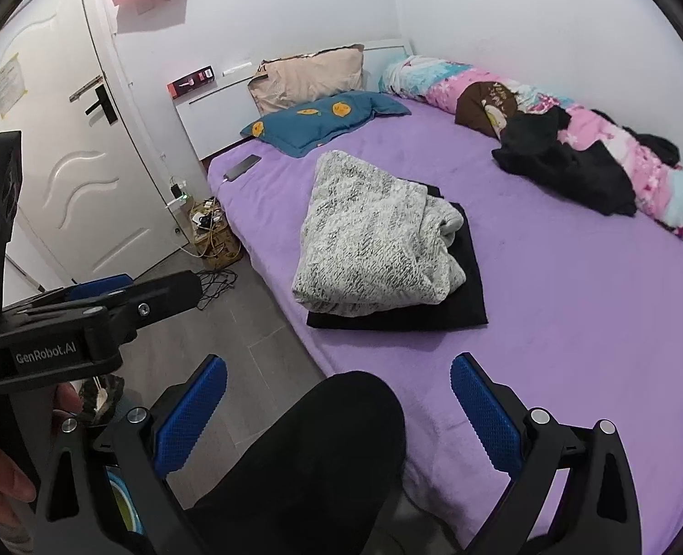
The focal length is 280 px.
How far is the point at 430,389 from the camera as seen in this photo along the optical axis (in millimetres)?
390

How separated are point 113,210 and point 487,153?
6.026 feet

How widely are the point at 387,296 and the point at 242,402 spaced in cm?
78.6

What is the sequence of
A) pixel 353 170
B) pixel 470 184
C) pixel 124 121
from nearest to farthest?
pixel 353 170 < pixel 470 184 < pixel 124 121

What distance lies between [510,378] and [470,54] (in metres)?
1.511

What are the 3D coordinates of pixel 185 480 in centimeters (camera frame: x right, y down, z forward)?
(-52.1, 67.9, 64.2)

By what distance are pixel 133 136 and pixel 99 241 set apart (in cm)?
65.5

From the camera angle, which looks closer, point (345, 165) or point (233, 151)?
point (345, 165)

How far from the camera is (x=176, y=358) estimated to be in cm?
106.8

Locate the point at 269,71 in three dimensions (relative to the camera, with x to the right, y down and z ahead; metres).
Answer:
(-0.347, -1.004, 1.068)

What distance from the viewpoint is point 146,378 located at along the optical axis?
3.320 feet

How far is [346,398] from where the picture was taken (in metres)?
0.337

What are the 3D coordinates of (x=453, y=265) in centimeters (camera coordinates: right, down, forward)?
(17.3, -1.9, 41.2)

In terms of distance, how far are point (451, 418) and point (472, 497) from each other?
0.439 ft

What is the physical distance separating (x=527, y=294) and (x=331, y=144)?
904 millimetres

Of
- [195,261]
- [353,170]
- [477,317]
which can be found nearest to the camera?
[477,317]

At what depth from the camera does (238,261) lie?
139.8cm

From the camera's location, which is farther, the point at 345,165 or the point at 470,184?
the point at 470,184

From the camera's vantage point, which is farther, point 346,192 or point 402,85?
point 402,85

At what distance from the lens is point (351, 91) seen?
48.09 inches

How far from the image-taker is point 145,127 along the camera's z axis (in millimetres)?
1029

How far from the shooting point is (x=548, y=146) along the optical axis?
1.955 ft

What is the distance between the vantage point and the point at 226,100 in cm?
110.4
